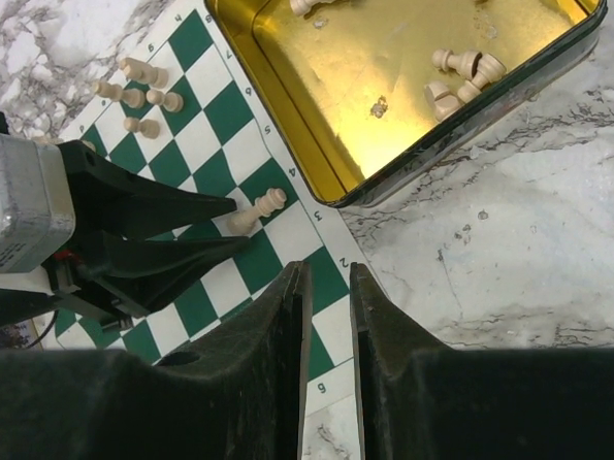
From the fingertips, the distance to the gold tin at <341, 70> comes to 189 millimetres.
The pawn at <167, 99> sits 271 millimetres from the gripper's fingertips.
